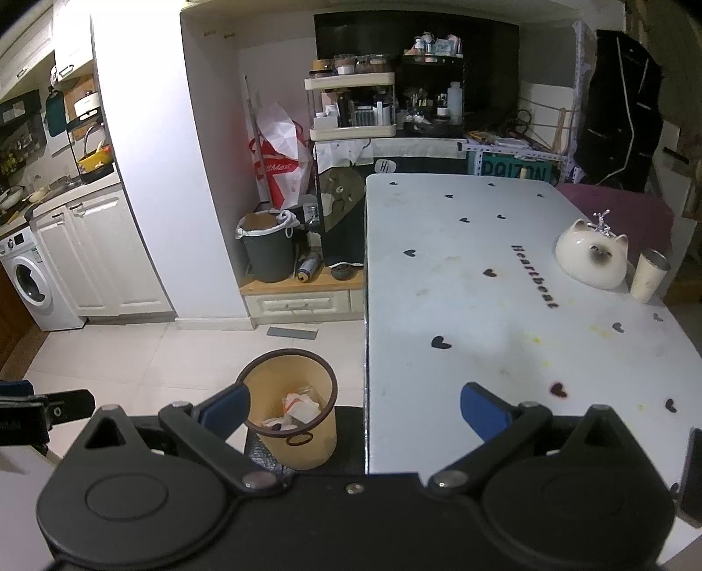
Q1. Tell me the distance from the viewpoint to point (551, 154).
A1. 1014 millimetres, roughly.

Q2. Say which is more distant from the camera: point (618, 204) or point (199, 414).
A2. Point (618, 204) sits farther back.

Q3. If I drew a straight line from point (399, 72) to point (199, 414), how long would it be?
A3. roughly 1292 millimetres

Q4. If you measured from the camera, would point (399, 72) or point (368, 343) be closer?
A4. The nearer one is point (368, 343).

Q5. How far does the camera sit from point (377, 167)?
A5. Its depth is about 1168 millimetres.

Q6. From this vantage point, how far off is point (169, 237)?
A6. Maybe 1244 millimetres.

